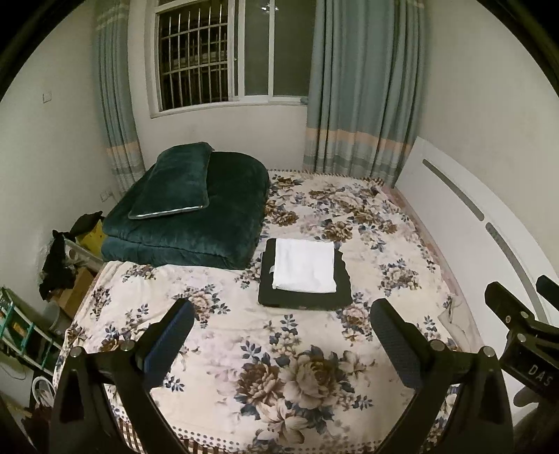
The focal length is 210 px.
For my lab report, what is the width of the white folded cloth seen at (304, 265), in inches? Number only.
7.8
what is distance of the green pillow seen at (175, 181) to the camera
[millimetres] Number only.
918
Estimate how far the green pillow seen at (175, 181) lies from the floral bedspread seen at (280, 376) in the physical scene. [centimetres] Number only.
93.3
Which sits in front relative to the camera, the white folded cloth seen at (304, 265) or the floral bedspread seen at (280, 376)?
floral bedspread
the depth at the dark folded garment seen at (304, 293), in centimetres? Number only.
68.1
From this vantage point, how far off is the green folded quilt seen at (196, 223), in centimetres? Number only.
84.7
